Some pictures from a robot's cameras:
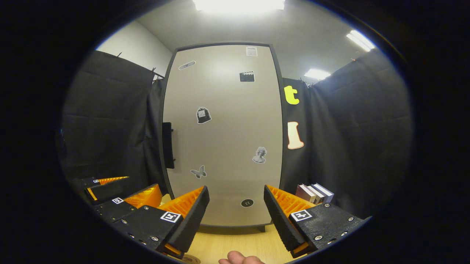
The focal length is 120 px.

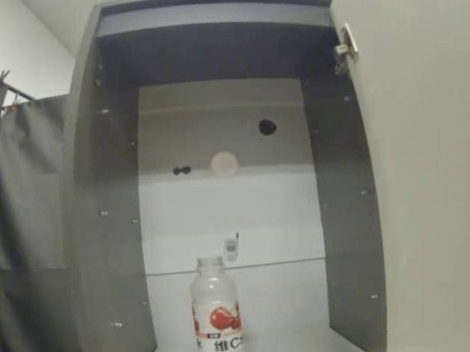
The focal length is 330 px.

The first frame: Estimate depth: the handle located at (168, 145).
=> 29.6 cm
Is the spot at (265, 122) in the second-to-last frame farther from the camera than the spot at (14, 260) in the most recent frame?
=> no
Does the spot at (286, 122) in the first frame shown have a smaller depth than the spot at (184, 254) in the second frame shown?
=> yes
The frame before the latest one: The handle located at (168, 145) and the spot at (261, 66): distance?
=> 39.7 cm
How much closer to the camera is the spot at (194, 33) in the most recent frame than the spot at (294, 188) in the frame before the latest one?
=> 43.8 cm
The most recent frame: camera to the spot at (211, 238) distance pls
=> 68.8 cm
